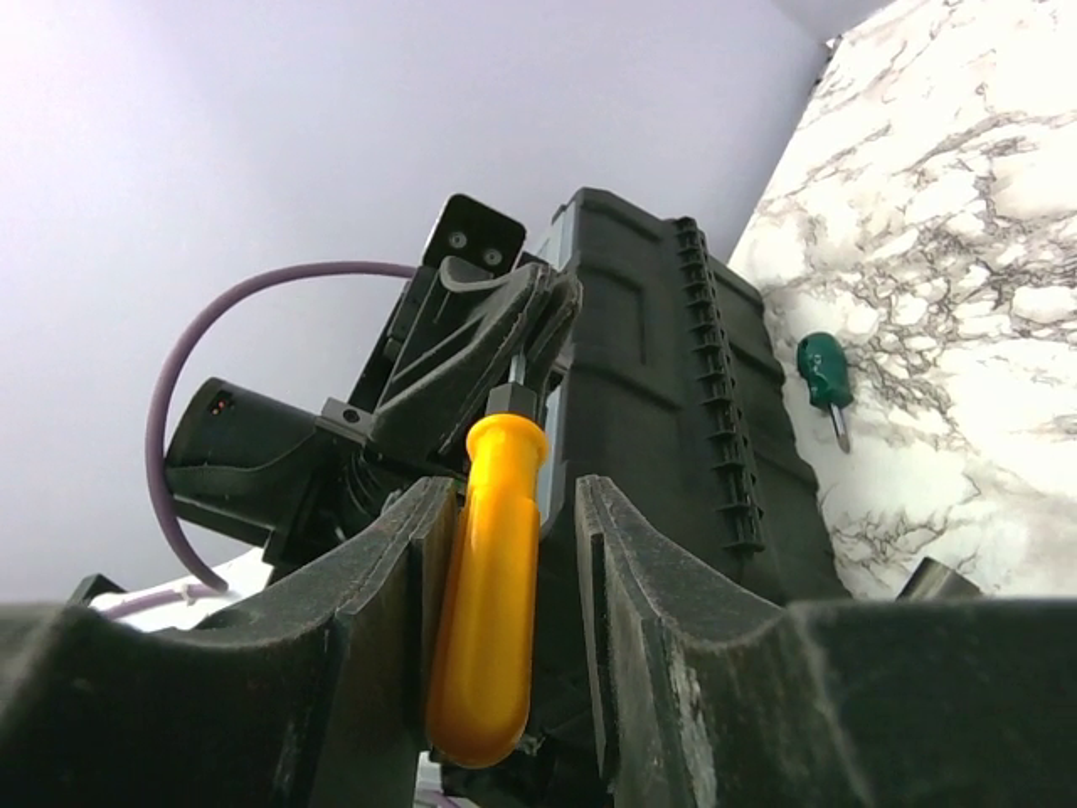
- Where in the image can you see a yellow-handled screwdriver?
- <488, 588>
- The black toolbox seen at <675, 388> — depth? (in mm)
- 424 mm
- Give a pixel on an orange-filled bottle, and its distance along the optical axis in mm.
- I can't see the orange-filled bottle here.
